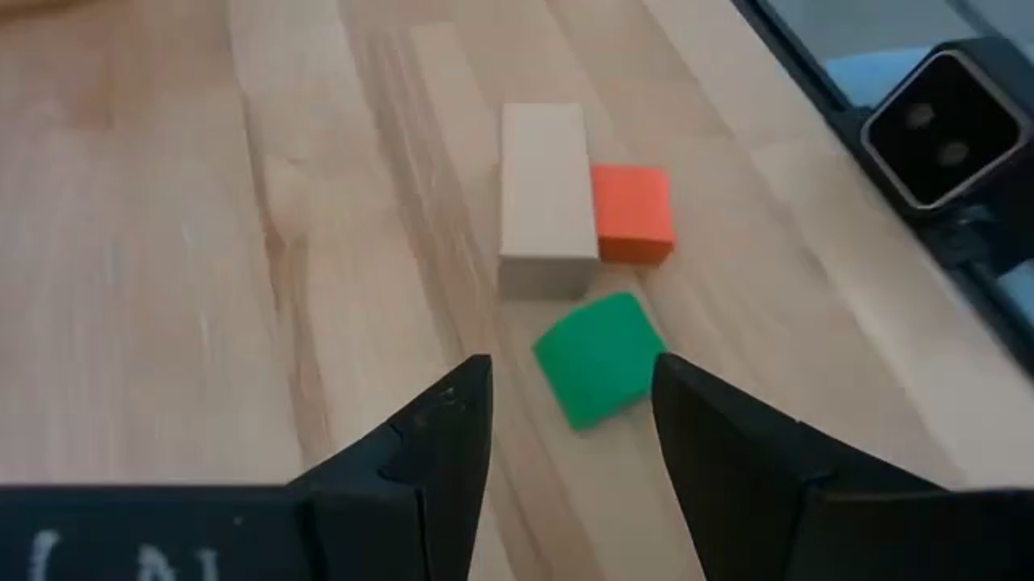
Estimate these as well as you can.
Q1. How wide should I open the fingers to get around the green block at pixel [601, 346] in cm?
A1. 3.4

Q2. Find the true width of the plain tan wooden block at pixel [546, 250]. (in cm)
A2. 2.7

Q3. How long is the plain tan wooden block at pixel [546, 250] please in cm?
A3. 6.5

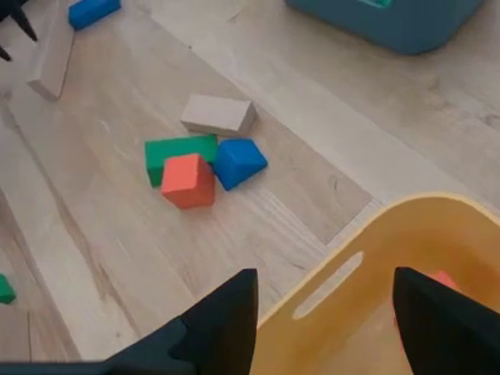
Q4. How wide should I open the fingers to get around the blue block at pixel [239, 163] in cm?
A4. 3.8

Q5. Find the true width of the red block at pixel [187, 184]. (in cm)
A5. 3.8

